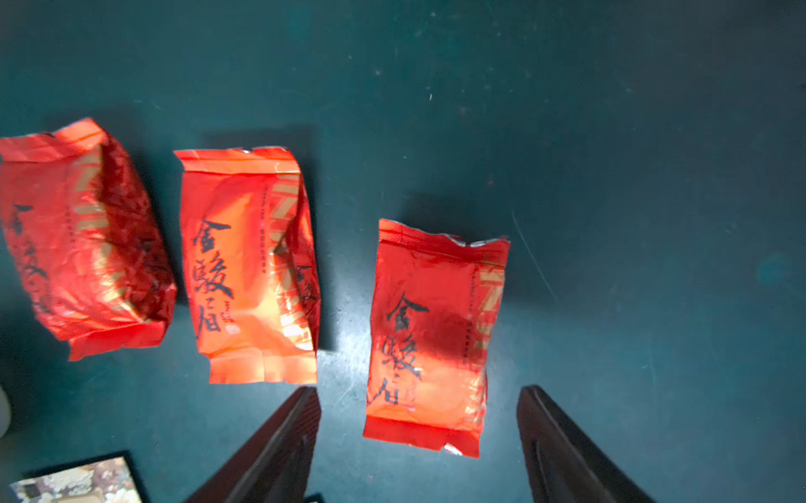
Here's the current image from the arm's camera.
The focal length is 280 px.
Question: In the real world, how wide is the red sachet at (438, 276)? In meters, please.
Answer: approximately 0.050 m

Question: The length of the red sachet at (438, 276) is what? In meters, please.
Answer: approximately 0.095 m

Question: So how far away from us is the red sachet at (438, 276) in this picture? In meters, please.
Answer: approximately 0.119 m

